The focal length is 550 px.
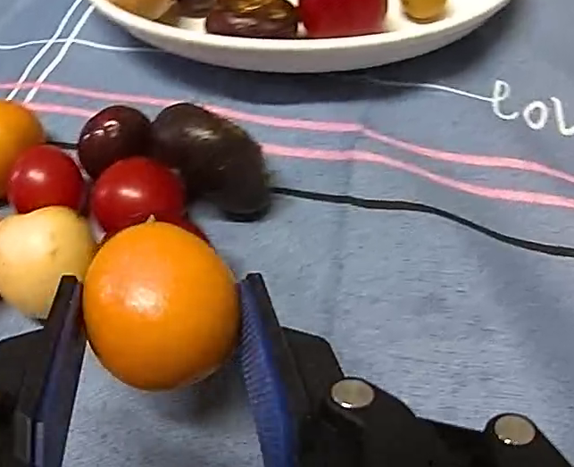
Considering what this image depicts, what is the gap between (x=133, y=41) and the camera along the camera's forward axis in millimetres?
263

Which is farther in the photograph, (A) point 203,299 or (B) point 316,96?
(B) point 316,96

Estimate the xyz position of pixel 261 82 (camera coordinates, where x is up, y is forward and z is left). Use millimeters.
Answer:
(66, 237, 11)

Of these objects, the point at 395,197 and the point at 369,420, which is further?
the point at 395,197

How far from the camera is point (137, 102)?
23.5cm

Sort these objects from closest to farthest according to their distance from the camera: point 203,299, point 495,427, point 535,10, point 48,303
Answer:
point 495,427 < point 203,299 < point 48,303 < point 535,10

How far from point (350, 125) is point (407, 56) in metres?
0.039

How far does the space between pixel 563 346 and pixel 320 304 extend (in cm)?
8.1

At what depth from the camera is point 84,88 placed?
0.790ft

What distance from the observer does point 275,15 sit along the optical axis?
21.4 centimetres

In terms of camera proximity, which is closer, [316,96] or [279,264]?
[279,264]

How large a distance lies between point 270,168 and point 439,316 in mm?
85

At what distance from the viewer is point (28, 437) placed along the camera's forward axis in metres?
0.069

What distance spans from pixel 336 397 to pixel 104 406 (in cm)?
10.0

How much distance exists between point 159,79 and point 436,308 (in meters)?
0.162

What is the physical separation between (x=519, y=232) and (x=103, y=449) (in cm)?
15.1

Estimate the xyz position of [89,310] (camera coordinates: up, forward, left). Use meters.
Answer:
(-0.017, 0.108, 0.040)

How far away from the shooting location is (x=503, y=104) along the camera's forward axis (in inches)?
8.66

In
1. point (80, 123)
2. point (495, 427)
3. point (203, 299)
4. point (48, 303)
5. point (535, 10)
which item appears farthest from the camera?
point (535, 10)

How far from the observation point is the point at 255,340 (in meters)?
0.103

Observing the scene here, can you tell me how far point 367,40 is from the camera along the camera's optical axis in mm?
196

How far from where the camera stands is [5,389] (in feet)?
0.253

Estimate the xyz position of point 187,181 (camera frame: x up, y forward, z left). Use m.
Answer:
(0.017, 0.181, 0.033)
